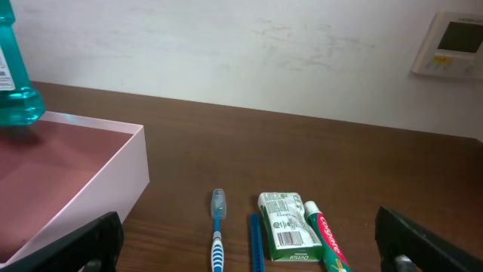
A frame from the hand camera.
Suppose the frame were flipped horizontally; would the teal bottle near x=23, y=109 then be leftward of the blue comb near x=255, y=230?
No

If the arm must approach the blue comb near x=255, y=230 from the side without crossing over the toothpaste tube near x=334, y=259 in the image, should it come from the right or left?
Left

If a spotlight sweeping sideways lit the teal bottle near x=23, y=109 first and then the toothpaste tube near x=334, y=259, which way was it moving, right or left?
Right

